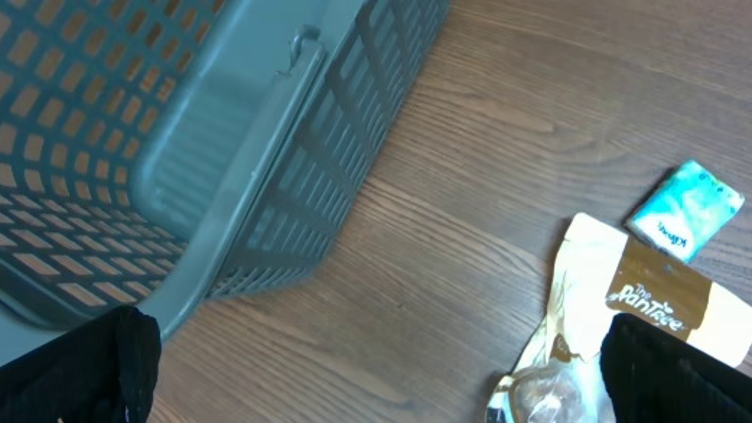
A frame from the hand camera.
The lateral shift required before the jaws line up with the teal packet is 0.258m right.
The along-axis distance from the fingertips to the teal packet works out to 0.256m.
